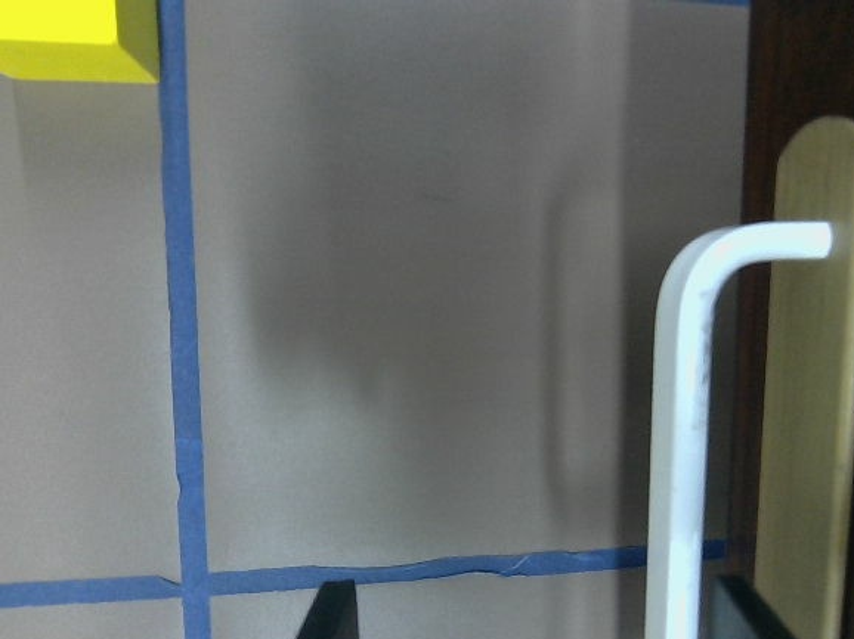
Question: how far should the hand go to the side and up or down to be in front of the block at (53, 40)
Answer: 135 mm left, 144 mm up.

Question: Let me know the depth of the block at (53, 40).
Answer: 197 mm.

